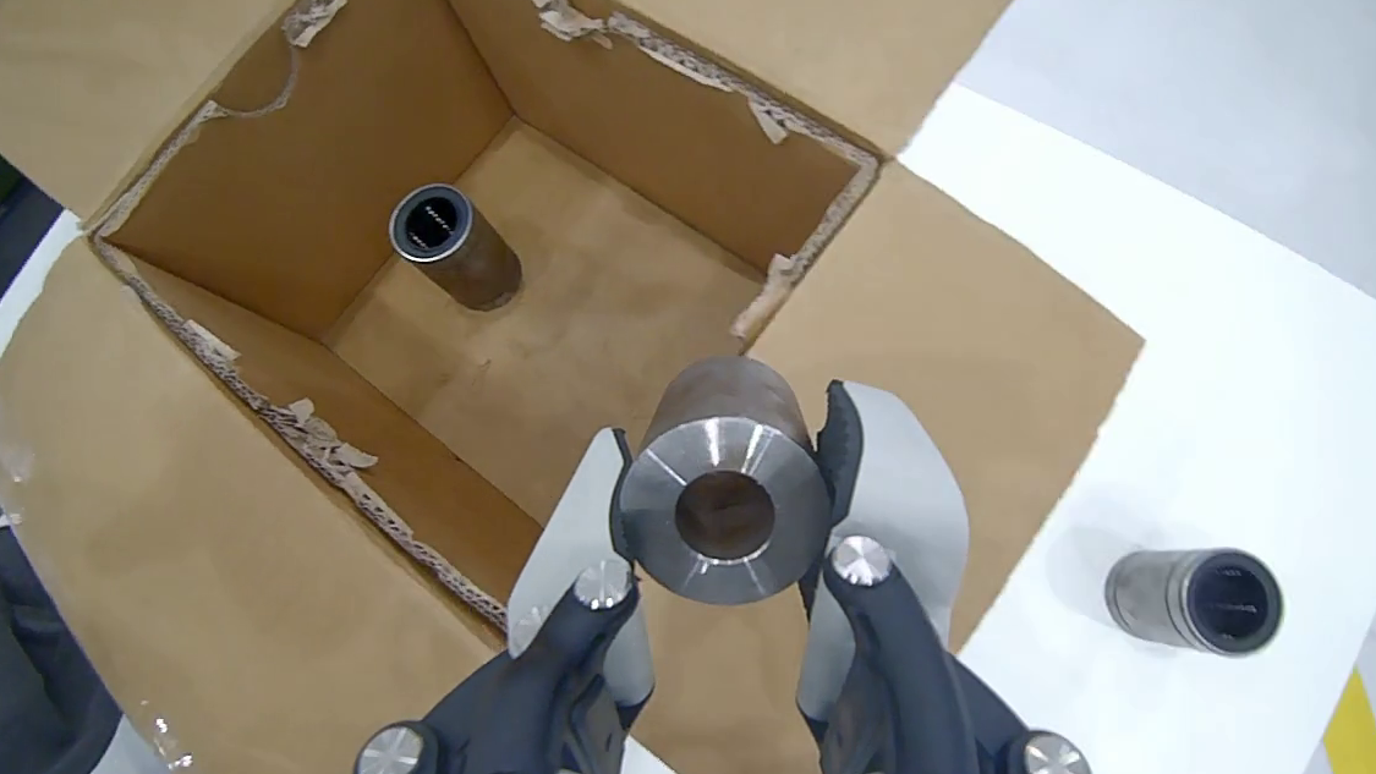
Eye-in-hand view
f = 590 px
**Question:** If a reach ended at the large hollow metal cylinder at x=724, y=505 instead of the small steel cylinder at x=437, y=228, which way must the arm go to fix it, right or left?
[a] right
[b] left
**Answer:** b

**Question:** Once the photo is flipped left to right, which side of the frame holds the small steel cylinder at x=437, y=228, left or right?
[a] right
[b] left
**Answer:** a

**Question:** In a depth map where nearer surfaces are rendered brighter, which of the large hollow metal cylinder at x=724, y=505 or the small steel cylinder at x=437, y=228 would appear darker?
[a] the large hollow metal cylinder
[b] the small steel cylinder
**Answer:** b

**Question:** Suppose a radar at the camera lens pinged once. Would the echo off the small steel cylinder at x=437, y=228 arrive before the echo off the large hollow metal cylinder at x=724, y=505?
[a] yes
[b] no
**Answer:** b

